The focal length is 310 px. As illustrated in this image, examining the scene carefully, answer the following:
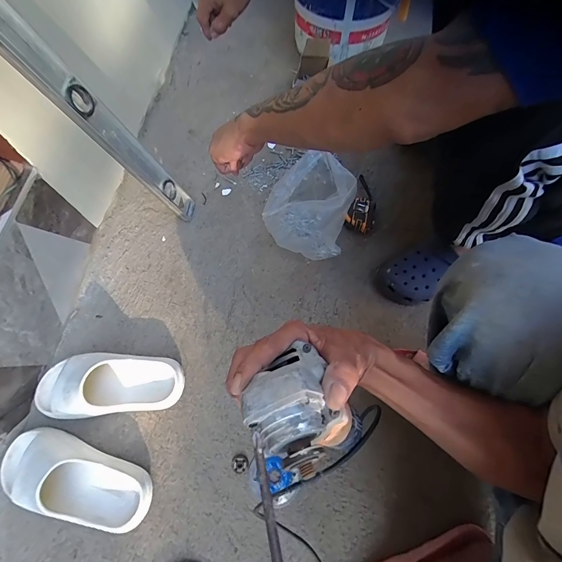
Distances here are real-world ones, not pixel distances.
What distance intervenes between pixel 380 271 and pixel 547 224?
0.906ft

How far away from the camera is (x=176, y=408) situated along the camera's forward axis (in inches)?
22.85

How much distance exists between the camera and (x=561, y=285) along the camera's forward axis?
9.24 inches

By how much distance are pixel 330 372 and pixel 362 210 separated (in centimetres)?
54.4

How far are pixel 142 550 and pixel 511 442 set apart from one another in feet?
1.872

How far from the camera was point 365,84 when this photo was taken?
0.941 ft

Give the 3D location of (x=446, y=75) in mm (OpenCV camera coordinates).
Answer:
(135, -168, 256)

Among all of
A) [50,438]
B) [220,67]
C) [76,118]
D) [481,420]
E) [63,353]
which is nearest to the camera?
[481,420]

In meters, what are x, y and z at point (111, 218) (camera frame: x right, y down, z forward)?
(-0.399, -0.146, 0.735)

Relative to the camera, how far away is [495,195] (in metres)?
0.345

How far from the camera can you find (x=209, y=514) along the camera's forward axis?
1.744 ft

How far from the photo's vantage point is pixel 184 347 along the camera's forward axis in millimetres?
629

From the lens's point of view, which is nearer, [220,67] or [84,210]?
[84,210]

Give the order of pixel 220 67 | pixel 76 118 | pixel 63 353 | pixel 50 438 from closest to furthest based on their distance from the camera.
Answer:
pixel 76 118, pixel 50 438, pixel 63 353, pixel 220 67

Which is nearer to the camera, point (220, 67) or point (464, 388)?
point (464, 388)

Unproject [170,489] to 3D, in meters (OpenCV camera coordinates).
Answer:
(-0.190, 0.360, 0.539)

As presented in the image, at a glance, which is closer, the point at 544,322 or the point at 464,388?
the point at 544,322

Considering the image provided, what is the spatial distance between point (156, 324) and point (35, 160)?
35.2 centimetres

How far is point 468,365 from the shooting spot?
0.301 metres

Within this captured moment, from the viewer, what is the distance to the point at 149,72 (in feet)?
2.675

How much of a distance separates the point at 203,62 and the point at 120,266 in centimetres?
65.8

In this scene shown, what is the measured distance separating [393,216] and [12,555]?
0.931 metres

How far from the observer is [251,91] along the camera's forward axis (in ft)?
2.786
